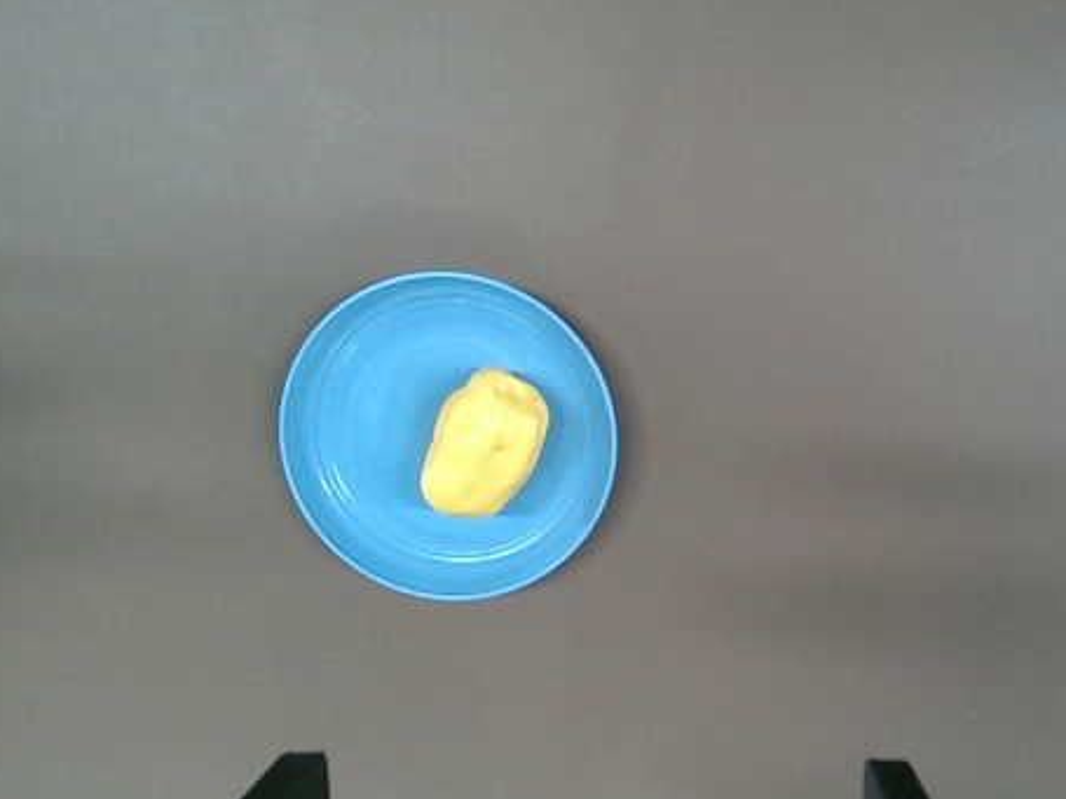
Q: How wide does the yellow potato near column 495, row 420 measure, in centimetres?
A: 5.7 cm, roughly.
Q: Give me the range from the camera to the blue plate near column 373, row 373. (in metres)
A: Roughly 0.541 m.
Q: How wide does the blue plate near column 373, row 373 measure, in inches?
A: 7.9 in, roughly.
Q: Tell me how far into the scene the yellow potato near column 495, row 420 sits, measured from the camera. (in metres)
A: Around 0.502 m.
